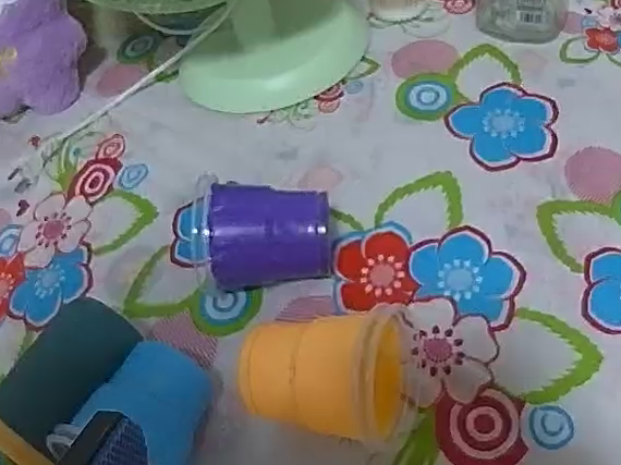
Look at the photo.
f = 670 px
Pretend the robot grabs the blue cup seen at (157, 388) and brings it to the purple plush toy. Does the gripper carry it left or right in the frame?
Left
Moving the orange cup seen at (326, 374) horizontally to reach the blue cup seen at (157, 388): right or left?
Left
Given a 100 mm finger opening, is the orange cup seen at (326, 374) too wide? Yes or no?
No
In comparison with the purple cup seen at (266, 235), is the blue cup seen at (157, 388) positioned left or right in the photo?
Left
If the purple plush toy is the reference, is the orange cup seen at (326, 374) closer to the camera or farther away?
Closer
